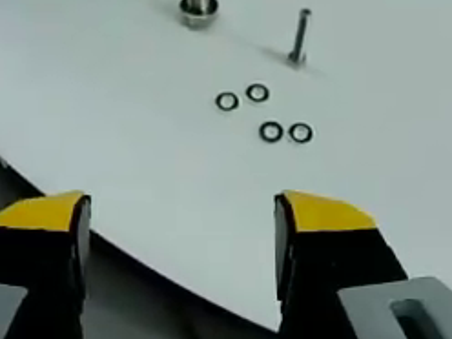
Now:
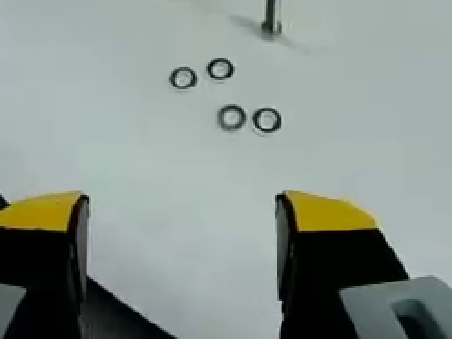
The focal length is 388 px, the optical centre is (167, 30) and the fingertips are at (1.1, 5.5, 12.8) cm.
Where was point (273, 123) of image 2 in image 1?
[306, 135]
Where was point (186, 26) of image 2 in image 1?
[222, 57]
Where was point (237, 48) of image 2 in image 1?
[270, 75]
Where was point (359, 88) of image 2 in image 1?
[371, 106]
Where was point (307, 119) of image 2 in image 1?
[331, 134]
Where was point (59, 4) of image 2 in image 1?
[100, 36]
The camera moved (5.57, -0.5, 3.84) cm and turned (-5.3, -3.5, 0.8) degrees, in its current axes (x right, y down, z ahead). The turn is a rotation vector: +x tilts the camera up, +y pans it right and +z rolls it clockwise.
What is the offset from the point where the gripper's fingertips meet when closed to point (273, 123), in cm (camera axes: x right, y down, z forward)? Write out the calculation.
Match in image 1: (306, 135)
Lens distortion: too large to triangulate
Depth ≈ 23.6 cm
Right of the camera ≈ 6.7 cm
Down from the camera ≈ 5.9 cm
Offset = (right, down, depth) - fingertips = (6.7, 5.9, 23.6) - (1.1, 5.5, 12.8) = (5.6, 0.4, 10.8) cm
Is that point where the fingertips would close? no
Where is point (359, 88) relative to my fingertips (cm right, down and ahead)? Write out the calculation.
Match in image 1: (371, 106)
Lens distortion: too large to triangulate
Depth ≈ 23.8 cm
Right of the camera ≈ 13.0 cm
Down from the camera ≈ 3.9 cm
Offset = (right, down, depth) - fingertips = (13.0, 3.9, 23.8) - (1.1, 5.5, 12.8) = (11.9, -1.6, 11.0) cm
Is that point where the fingertips would close? no
